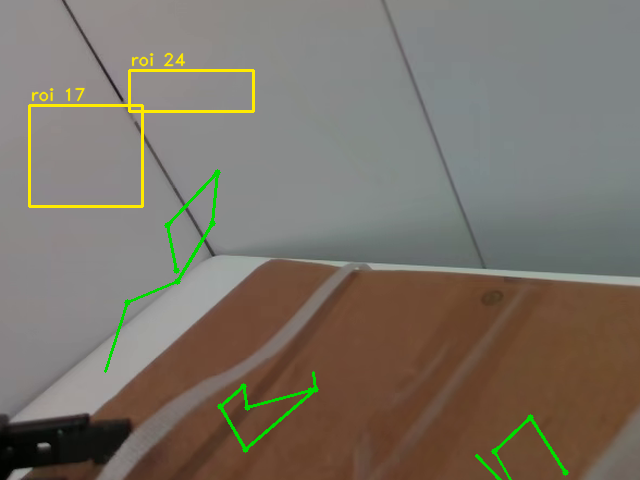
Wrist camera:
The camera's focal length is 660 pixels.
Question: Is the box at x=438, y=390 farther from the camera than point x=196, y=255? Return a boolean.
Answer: false

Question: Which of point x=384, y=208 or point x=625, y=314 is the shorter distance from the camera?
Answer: point x=625, y=314

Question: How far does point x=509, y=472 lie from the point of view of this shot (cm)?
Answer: 22.7cm

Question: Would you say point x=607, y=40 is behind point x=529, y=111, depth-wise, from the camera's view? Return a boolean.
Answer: false

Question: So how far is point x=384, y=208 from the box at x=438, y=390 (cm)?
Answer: 44.5cm

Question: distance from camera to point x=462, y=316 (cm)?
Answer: 31.2cm

